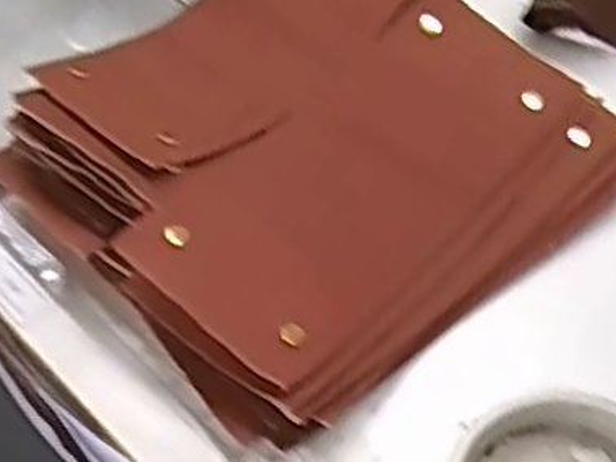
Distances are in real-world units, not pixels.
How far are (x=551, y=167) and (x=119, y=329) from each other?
244 millimetres

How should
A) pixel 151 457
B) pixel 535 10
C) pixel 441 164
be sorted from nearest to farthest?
1. pixel 151 457
2. pixel 441 164
3. pixel 535 10

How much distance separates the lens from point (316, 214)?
514mm

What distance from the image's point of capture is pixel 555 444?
481 millimetres

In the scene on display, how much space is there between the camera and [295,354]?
0.464 m

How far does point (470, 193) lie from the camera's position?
0.528m

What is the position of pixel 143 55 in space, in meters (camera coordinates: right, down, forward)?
(-0.091, -0.098, 0.566)

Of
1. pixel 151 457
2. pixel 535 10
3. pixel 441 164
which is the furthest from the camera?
pixel 535 10

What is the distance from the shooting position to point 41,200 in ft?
1.812

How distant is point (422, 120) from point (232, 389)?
0.184 m

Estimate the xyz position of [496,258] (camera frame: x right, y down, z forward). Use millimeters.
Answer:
(97, 14, 514)

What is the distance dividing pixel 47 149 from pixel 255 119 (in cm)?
10.8

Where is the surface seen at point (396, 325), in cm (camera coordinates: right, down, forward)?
(4.3, 4.6, 48.8)

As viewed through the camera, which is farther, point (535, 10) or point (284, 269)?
point (535, 10)

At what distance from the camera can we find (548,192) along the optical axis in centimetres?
53.1

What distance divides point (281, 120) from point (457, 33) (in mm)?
117

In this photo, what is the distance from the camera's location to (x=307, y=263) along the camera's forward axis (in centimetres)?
49.8

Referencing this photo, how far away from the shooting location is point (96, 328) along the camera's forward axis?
0.526 m

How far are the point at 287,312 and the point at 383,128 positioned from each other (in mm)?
123

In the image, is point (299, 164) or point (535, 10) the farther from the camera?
point (535, 10)

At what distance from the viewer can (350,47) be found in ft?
1.839

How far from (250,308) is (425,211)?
0.110m

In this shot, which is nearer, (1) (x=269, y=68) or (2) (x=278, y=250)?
(2) (x=278, y=250)
